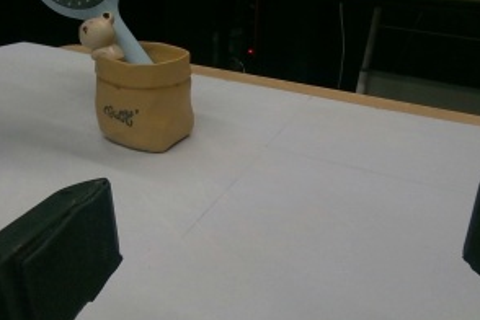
the small tan pot width estimate	7.9 cm
camera depth of the small tan pot	28.4 cm
camera-to-hairbrush distance	27.7 cm
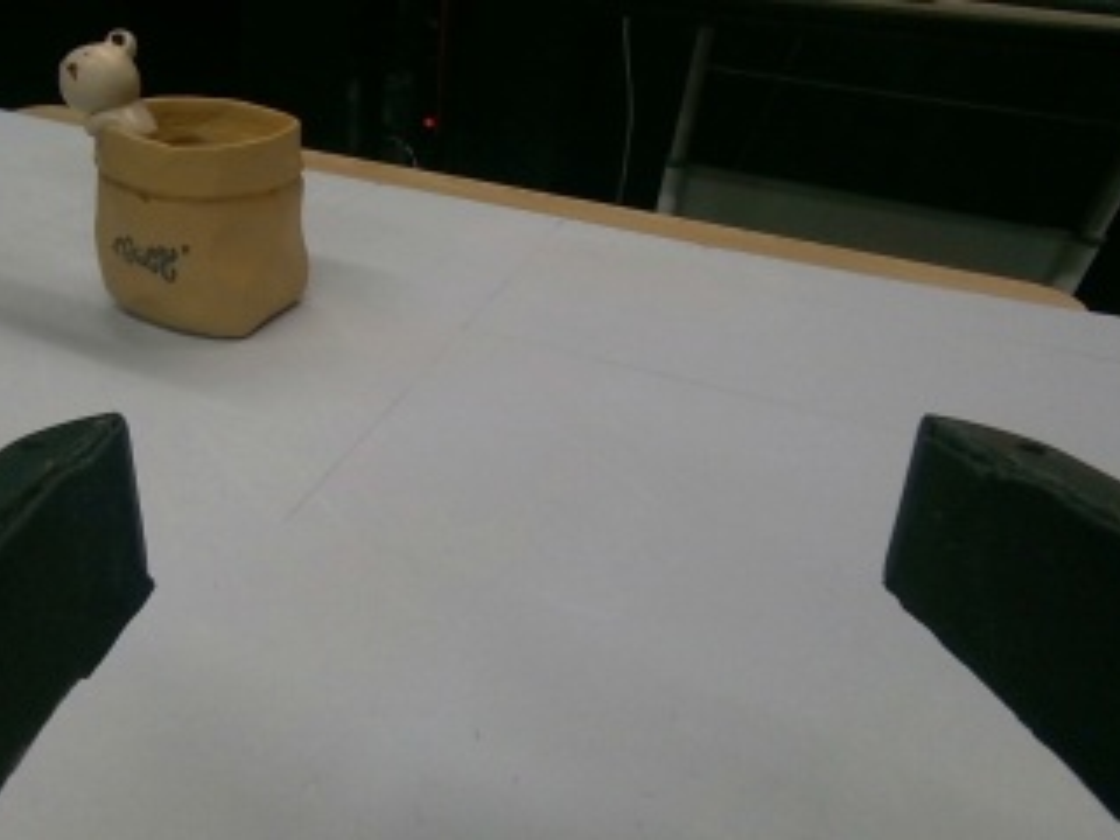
camera depth of the small tan pot	28.1 cm
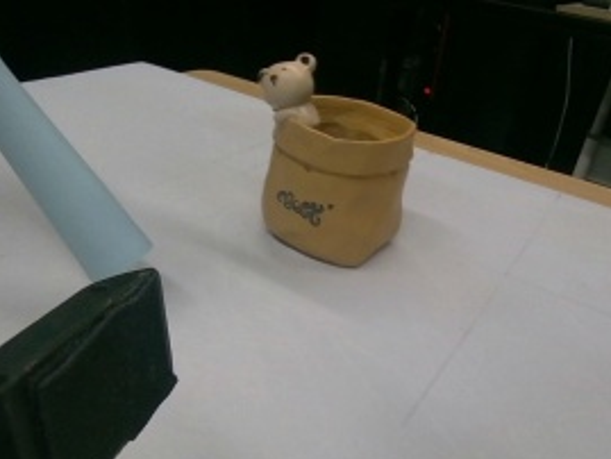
camera depth of the small tan pot	25.0 cm
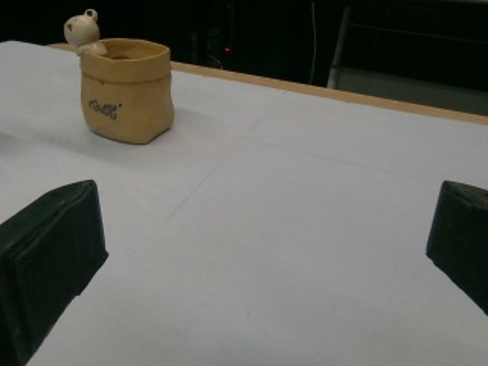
camera depth of the small tan pot	27.9 cm
